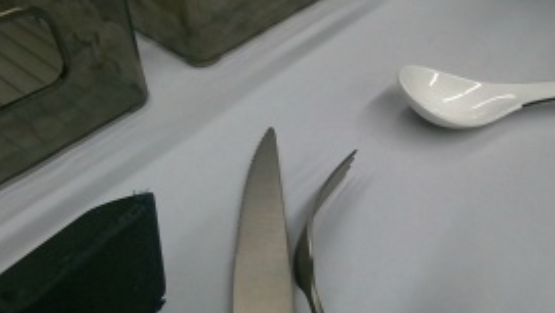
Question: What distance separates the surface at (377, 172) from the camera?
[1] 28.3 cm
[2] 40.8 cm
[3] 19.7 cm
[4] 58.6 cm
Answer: [3]

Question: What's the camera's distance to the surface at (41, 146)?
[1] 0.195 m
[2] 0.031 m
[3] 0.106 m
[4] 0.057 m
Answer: [1]

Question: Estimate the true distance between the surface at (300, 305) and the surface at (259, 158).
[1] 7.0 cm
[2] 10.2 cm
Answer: [1]

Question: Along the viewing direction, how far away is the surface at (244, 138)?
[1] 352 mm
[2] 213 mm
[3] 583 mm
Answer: [2]

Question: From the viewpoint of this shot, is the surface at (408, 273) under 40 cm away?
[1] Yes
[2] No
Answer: [1]

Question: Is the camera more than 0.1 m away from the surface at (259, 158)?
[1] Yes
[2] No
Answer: [1]

